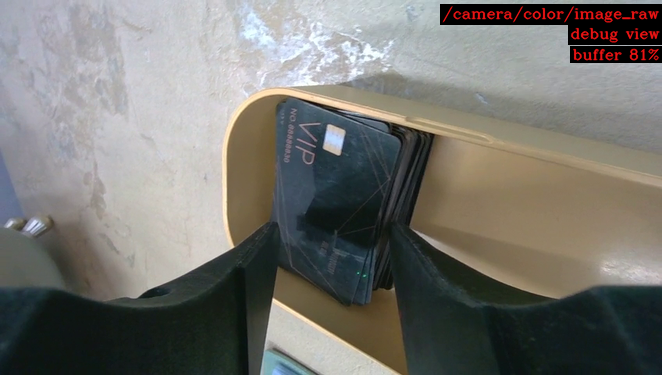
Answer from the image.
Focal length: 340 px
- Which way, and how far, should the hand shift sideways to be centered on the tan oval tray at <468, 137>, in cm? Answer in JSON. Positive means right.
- {"right_cm": 3.9}
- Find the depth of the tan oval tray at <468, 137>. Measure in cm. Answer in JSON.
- {"estimate_cm": 9.6}
